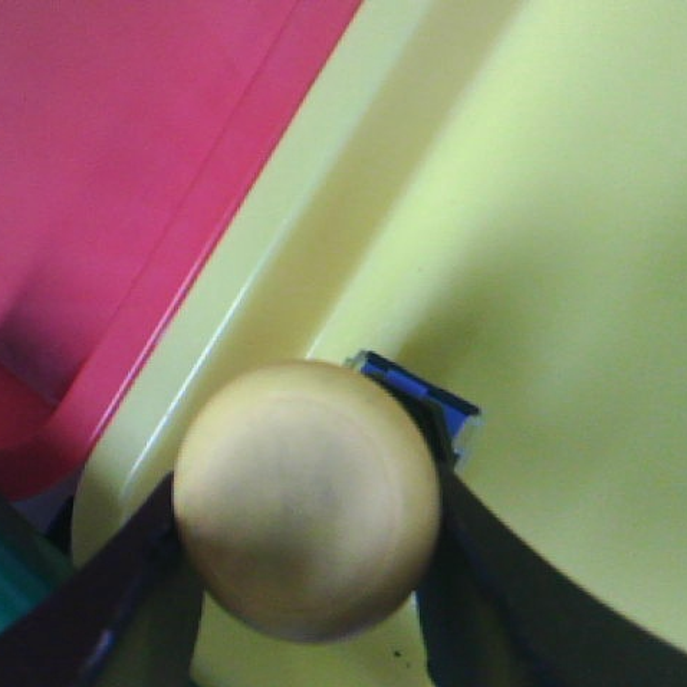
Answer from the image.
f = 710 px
- Is the yellow plastic tray or is the round yellow push button the farther one from the camera?
- The yellow plastic tray.
- I'm curious how wide the round yellow push button is.
- Roughly 1.4 inches.
